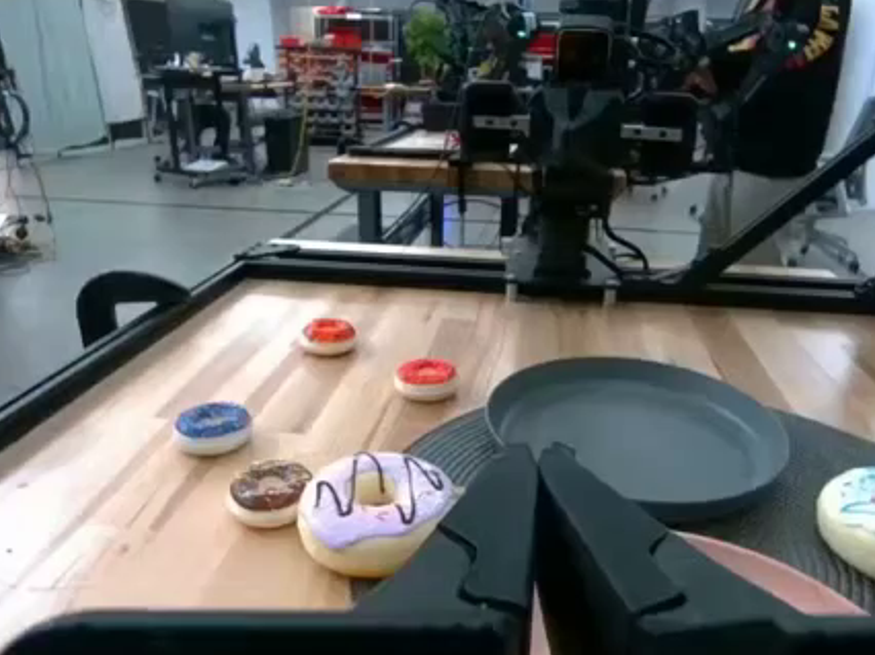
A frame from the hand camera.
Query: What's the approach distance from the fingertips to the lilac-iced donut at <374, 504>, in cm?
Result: About 20.2 cm
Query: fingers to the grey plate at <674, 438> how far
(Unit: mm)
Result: About 373 mm
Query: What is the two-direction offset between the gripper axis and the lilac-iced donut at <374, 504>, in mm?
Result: Left 66 mm; down 129 mm
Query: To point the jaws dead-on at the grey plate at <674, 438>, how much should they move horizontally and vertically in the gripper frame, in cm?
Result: Right 12.2 cm; down 14.9 cm
